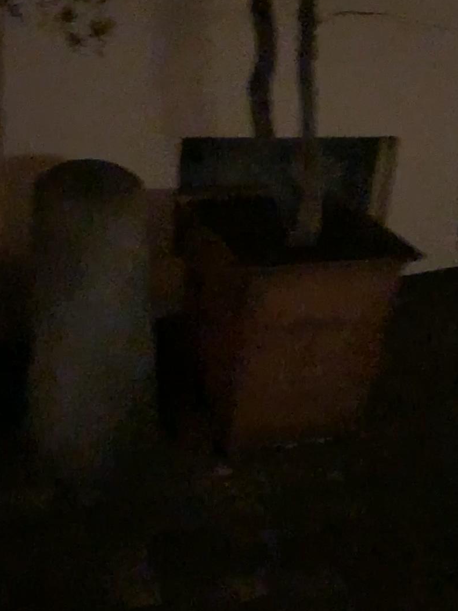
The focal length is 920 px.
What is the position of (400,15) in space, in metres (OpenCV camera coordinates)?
(0.51, -0.87, 2.71)

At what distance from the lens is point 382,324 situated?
2888 mm

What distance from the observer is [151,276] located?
2.26 m

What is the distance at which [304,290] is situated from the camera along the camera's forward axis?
2.23 meters

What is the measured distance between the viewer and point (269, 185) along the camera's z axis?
274cm

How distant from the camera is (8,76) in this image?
2.44 metres

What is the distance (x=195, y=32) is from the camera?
8.37 ft

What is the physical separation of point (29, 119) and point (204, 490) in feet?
3.53

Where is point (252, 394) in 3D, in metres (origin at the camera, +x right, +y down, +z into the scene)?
(0.06, 0.22, 2.32)

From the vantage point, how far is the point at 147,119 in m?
2.58

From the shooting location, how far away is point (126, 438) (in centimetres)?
239

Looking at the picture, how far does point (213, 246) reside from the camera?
2.37 m

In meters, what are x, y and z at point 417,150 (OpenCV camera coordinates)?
(0.63, -0.51, 3.02)
